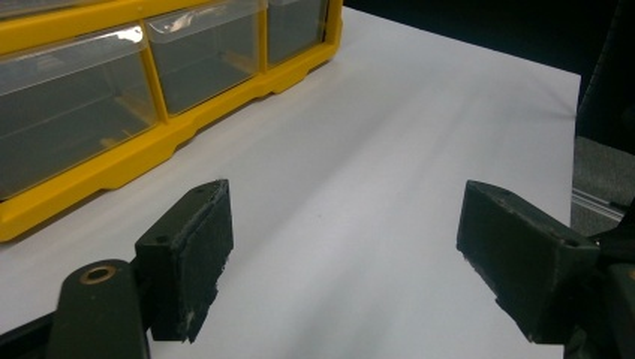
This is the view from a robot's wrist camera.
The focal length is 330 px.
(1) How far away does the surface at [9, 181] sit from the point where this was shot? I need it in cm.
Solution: 20
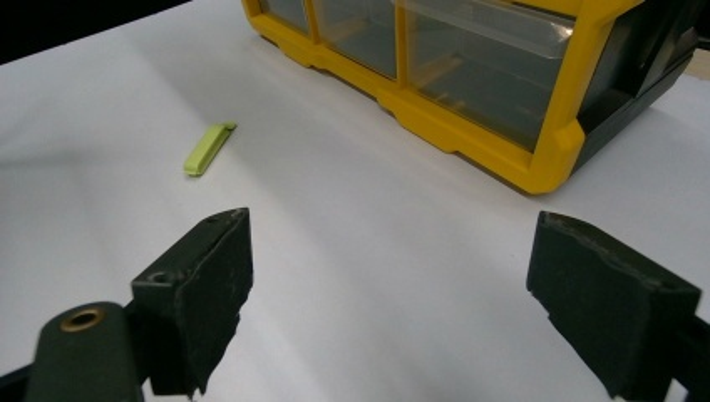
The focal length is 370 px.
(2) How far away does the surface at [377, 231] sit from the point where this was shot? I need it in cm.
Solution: 23
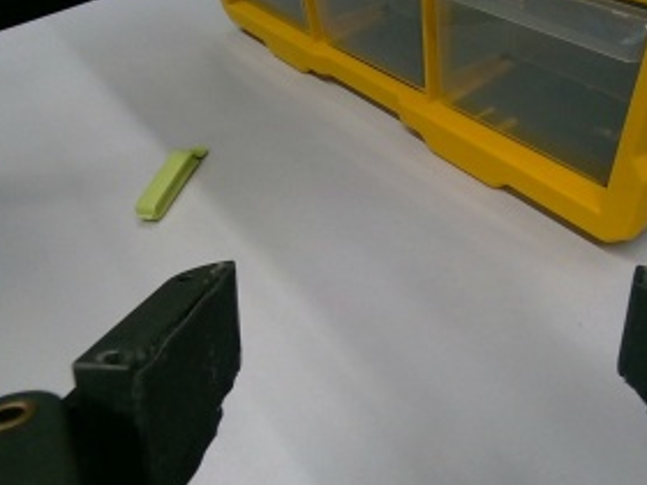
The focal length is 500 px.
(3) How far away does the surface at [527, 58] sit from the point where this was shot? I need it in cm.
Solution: 22
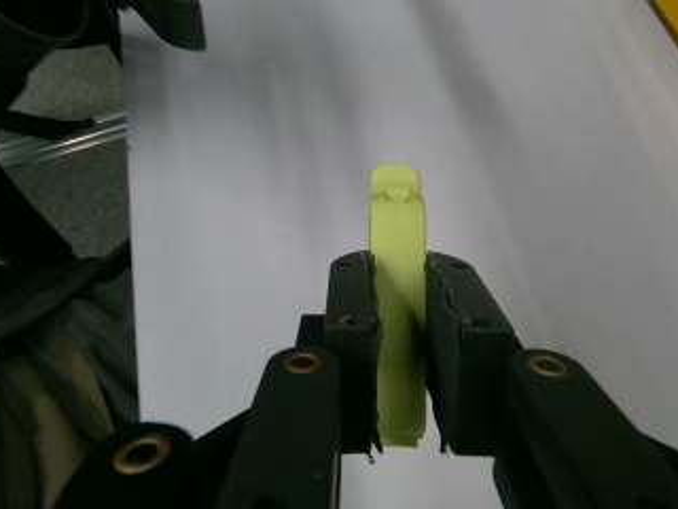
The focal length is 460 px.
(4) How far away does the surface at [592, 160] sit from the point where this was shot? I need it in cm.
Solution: 23
